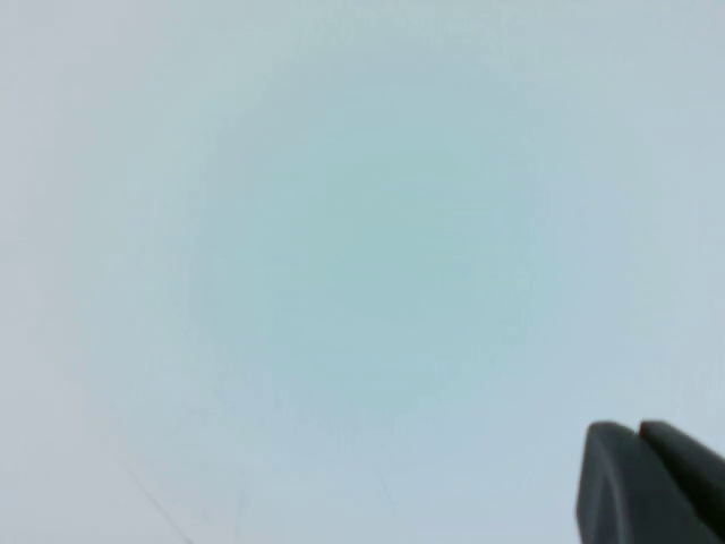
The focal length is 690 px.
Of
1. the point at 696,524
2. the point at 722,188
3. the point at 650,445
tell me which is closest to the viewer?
the point at 696,524

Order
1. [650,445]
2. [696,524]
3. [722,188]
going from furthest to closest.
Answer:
[722,188] → [650,445] → [696,524]

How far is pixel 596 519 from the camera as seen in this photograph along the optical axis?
0.359 ft

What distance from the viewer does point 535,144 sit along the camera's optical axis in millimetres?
368

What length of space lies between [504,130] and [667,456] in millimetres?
291

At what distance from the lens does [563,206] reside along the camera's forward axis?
36.7 cm

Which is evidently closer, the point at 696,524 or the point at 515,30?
the point at 696,524

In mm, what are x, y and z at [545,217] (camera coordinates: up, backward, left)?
(38, -367, -99)

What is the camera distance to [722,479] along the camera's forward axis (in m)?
0.094

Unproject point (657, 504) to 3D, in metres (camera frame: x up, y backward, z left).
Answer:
(-0.028, -0.088, -0.038)

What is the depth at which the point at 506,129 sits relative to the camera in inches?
14.54

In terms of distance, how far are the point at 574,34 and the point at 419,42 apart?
8.2cm

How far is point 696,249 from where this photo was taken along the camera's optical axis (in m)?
0.362

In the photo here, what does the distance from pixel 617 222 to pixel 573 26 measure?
0.106m

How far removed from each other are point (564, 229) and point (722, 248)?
0.265 feet

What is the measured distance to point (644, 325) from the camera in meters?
0.363

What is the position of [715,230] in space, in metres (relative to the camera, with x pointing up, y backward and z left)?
(0.030, -0.360, -0.184)

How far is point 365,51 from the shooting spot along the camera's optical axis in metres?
0.376

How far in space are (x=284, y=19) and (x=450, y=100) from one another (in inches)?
3.99

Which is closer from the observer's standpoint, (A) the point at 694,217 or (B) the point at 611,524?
(B) the point at 611,524

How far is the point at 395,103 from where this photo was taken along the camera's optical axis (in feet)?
1.230

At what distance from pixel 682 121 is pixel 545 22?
3.50 inches

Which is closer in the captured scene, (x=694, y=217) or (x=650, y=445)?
(x=650, y=445)
